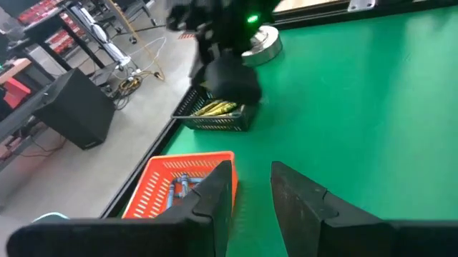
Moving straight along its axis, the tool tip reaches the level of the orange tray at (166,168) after twenty-four centimetres.
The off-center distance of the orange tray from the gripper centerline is twelve centimetres to the left.
